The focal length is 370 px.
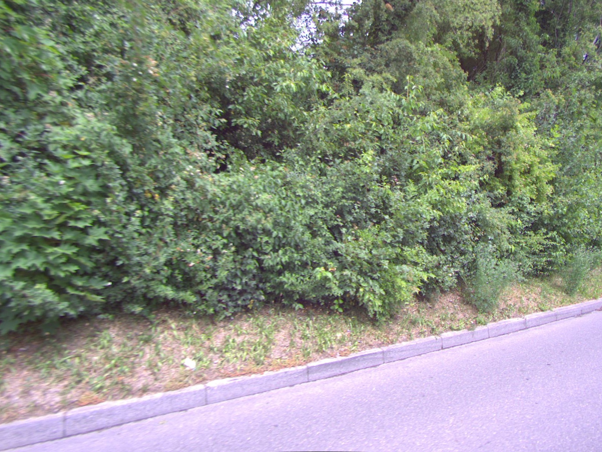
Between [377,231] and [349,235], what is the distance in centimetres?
62

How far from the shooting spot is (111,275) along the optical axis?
3.52m

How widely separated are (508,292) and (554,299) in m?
1.16

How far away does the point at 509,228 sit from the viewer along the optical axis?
268 inches

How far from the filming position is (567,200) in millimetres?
6842

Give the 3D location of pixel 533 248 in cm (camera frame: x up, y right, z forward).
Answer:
(-42, 451, 692)

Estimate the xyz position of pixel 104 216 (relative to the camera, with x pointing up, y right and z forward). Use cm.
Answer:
(7, -164, 320)

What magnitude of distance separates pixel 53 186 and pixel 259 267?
229 cm

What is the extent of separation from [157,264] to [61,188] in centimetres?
93

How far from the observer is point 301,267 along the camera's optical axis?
4407 millimetres

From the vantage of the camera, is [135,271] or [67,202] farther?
[135,271]

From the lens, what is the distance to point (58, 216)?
3040 millimetres

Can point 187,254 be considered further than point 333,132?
No

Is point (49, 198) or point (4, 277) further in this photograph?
point (49, 198)

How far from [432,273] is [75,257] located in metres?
4.31

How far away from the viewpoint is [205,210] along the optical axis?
386cm

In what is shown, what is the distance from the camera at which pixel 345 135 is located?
543cm

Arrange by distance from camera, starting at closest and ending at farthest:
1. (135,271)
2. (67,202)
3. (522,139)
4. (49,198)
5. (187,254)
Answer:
1. (49,198)
2. (67,202)
3. (135,271)
4. (187,254)
5. (522,139)

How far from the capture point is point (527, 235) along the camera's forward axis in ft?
22.2

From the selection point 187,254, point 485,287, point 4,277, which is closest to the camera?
point 4,277

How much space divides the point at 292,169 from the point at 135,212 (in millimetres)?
1826

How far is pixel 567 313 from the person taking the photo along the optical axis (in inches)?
251

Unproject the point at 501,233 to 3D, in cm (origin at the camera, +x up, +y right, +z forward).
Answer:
(-12, 333, 595)
